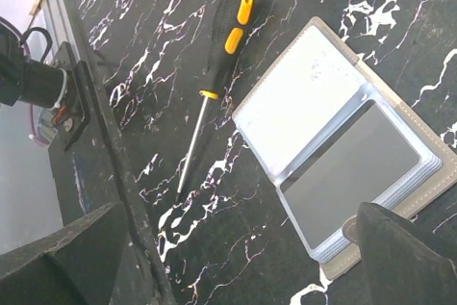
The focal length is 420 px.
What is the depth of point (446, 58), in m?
0.239
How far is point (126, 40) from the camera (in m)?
0.525
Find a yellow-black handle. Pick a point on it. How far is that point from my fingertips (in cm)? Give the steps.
Where the fingertips would meet: at (240, 211), depth ≈ 14.9 cm
Yellow-black handle: at (235, 10), depth ≈ 34.6 cm
Ahead = object depth - fingertip depth = 34.6 - 14.9 = 19.7 cm
Right of the fingertips ≈ -0.7 cm
Down from the fingertips ≈ -14.2 cm
Straight-line distance = √(ahead² + right² + down²) = √(19.7² + (-0.7)² + (-14.2)²) = 24.3 cm
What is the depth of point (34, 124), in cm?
68.1
